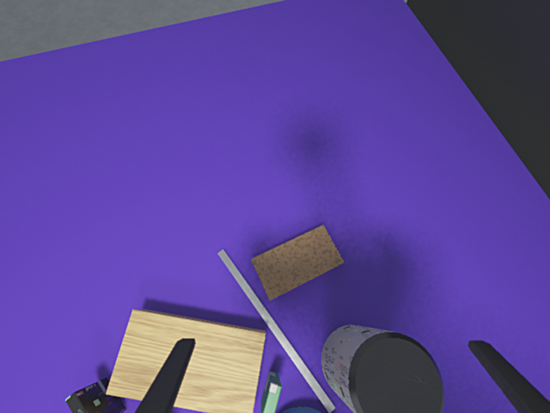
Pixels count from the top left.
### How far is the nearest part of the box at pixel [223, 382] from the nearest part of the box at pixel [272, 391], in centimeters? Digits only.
0.7

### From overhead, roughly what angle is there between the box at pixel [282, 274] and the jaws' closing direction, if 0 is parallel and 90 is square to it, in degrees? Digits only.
26

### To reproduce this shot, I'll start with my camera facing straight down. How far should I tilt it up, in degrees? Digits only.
20

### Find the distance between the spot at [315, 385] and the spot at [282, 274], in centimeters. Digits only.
12.0

